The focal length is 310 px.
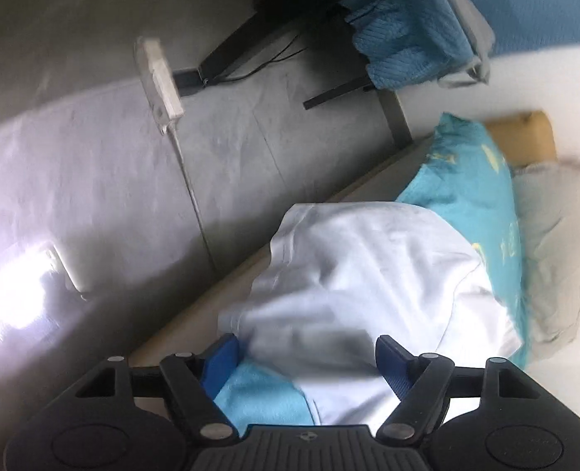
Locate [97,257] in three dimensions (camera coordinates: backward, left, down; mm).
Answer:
(-394, 285, 26)

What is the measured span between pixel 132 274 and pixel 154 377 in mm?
401

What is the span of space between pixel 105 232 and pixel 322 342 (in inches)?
15.60

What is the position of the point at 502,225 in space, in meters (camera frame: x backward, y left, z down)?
(-0.445, -0.363, -0.026)

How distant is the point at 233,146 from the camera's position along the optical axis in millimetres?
578

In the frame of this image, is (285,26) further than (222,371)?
Yes

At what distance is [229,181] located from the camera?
0.57 metres

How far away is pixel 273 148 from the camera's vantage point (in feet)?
2.12

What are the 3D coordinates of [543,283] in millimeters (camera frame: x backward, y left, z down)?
(-662, -724, 117)

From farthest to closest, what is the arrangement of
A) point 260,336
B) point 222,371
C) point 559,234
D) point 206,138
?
point 559,234, point 206,138, point 260,336, point 222,371

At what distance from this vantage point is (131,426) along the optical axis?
53 millimetres

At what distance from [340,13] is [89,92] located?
0.56m

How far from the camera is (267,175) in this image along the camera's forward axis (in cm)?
63.3

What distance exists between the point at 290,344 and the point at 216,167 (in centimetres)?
46.2

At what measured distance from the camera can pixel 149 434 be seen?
0.169ft

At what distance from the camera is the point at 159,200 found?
470 mm

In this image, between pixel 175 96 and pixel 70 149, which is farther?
pixel 175 96

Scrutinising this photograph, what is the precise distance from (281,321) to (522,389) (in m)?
0.11

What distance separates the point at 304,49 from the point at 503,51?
579 mm

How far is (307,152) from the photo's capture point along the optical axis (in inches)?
28.29

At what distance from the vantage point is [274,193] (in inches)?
25.34

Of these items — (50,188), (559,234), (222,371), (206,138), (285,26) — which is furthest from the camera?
(559,234)

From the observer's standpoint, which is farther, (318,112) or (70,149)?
(318,112)
